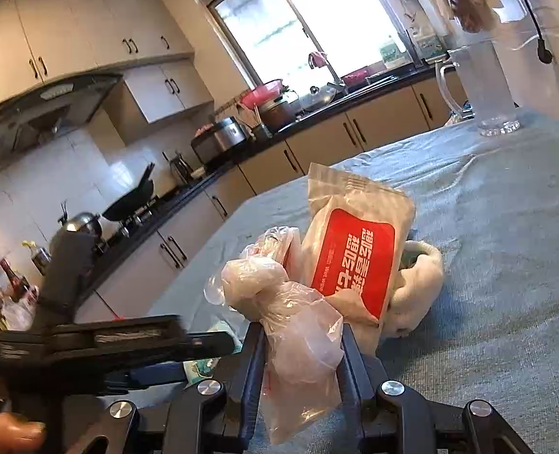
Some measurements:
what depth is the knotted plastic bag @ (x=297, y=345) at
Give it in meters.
approx. 0.098 m
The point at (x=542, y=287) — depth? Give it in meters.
approx. 0.131 m
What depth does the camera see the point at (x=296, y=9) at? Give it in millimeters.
approx. 1680 mm
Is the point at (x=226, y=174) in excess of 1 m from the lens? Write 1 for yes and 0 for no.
1
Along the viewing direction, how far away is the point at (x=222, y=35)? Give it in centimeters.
approx. 192.0 cm
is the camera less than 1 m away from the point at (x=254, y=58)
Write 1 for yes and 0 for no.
0
